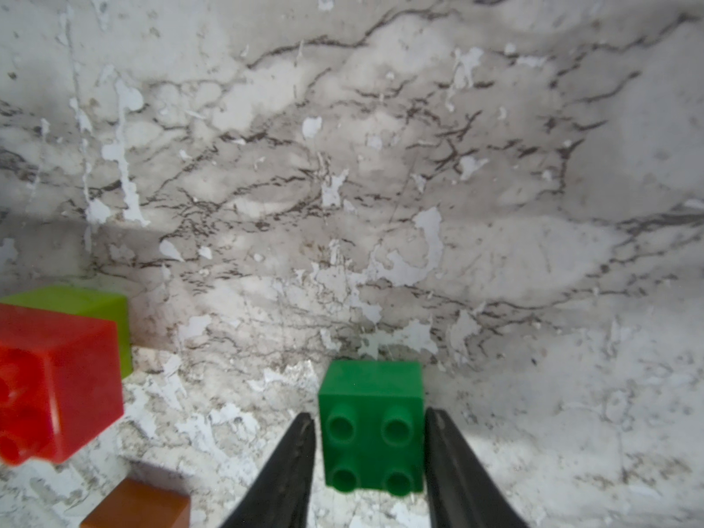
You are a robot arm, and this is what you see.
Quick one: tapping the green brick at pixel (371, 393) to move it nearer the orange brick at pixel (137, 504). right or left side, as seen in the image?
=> right
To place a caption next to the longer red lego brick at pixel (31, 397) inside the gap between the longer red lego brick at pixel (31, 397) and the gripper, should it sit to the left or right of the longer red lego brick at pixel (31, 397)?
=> right
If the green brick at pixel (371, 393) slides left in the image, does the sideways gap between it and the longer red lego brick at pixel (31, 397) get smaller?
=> yes
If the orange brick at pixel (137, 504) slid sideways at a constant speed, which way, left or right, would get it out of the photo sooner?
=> left
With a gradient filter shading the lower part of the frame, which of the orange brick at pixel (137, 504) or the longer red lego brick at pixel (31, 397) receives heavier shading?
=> the orange brick
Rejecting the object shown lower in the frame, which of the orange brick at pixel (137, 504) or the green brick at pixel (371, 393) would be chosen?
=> the green brick
